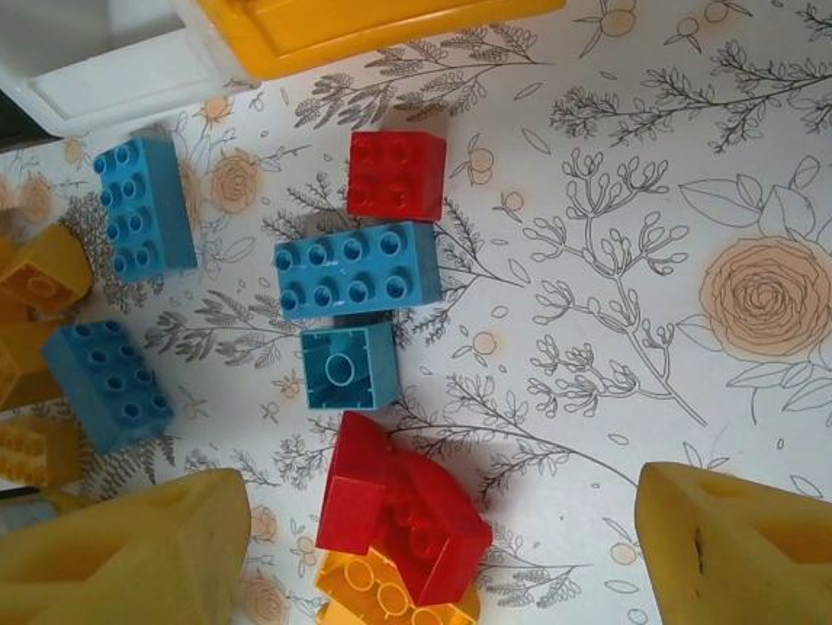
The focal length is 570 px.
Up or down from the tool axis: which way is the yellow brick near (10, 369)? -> Down
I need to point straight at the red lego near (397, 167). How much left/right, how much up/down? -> Left 0.014 meters / up 0.020 meters
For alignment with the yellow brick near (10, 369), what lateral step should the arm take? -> Left 0.209 meters
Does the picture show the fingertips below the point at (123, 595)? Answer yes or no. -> No
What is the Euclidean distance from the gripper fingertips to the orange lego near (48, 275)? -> 0.278 meters
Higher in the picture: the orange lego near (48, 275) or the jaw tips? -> The orange lego near (48, 275)
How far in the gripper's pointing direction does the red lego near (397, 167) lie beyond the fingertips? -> 0.134 meters
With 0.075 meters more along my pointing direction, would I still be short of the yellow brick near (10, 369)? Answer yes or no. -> Yes
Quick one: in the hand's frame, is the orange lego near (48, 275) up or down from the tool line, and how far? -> Down 0.049 meters
